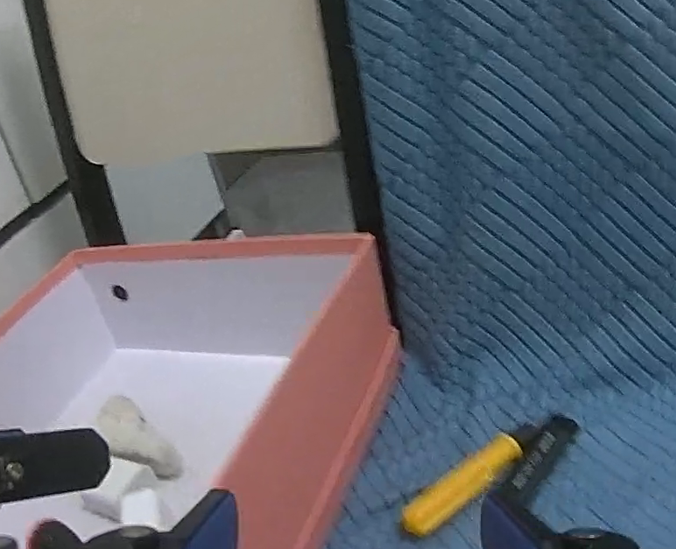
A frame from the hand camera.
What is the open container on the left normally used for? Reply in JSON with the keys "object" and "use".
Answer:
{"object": "box", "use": "storing or carrying things"}
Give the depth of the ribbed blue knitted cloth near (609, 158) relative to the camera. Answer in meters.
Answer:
Approx. 0.399 metres.
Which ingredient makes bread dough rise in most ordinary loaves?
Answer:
Yeast
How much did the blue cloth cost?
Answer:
Can't tell from a photo.
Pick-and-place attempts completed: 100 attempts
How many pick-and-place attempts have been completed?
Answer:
100 attempts have been completed.
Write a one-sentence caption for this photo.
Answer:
An open box with pale items inside sits beside a quilted blue cloth with two marker-like objects on it.
